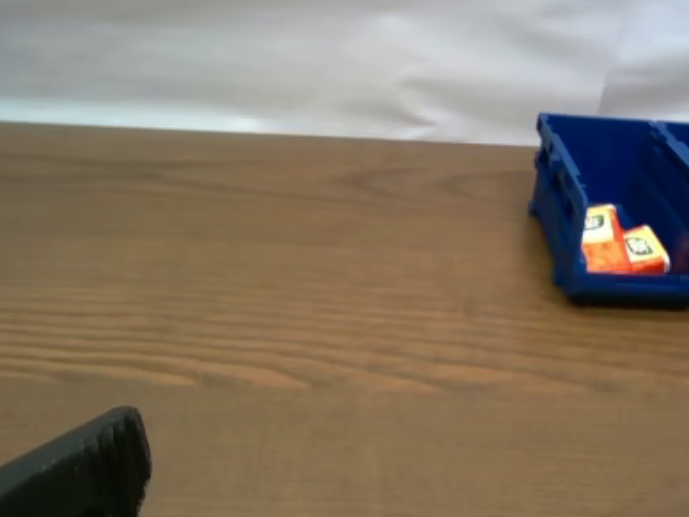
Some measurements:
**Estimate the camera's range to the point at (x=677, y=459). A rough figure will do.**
about 28cm

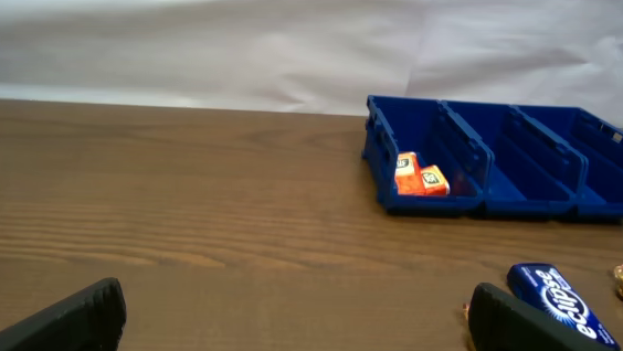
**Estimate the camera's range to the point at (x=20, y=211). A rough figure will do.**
about 35cm

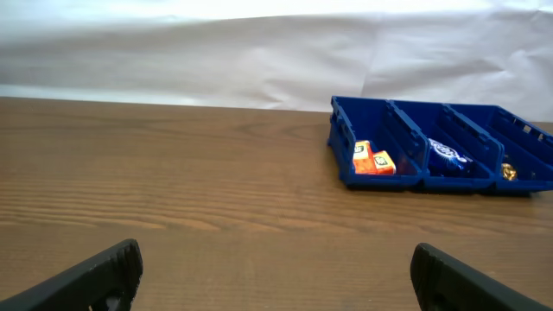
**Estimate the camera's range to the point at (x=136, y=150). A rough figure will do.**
about 45cm

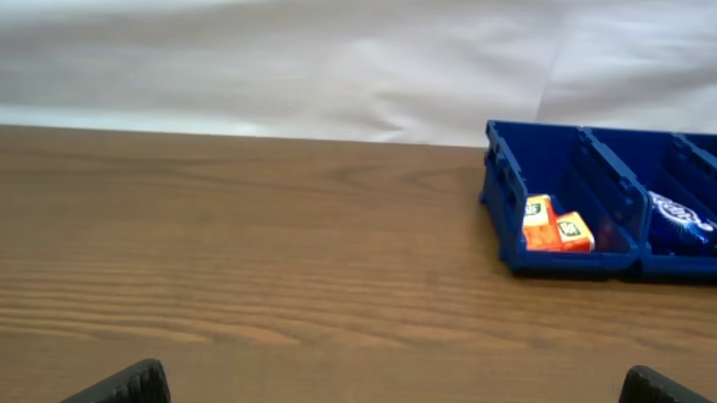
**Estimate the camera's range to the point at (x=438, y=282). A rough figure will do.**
about 38cm

